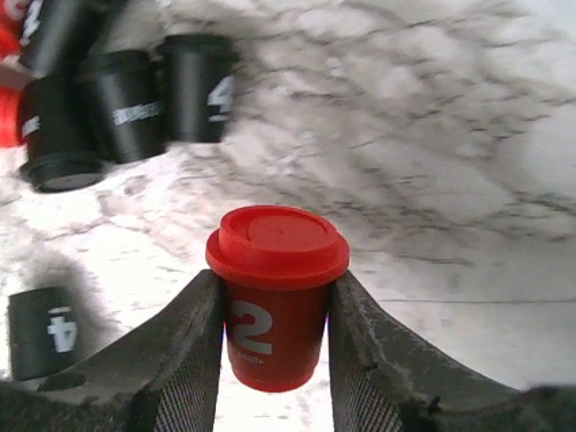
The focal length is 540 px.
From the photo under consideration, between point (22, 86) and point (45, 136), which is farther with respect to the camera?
point (22, 86)

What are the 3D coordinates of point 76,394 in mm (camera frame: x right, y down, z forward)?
(-27, 23, 67)

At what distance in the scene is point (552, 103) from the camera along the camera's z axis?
24.9 cm

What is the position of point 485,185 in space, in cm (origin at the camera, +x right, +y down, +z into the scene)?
(9.2, -1.4, 24.9)

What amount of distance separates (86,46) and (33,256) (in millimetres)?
96

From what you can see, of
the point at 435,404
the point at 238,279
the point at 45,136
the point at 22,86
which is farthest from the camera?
the point at 22,86

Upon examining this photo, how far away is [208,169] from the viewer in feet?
0.795

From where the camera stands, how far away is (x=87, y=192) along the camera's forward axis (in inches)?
9.45

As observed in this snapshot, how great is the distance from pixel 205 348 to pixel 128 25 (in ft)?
0.588

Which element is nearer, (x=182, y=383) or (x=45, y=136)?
(x=182, y=383)

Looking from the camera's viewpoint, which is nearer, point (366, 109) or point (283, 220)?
point (283, 220)

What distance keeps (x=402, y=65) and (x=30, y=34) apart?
0.159 m

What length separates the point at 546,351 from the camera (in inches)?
9.94

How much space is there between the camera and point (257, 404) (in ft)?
0.809

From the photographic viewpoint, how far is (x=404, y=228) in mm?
248

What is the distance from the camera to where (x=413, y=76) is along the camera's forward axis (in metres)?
0.246

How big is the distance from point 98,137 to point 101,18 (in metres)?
0.048

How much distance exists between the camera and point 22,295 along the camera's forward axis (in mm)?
220

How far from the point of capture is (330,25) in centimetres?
24.3

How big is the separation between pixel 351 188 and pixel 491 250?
0.072 metres

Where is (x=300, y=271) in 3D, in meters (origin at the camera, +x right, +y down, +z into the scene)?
(0.003, 0.013, 0.125)

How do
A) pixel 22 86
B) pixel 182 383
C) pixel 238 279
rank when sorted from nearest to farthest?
1. pixel 182 383
2. pixel 238 279
3. pixel 22 86

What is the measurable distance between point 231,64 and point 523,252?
0.159m
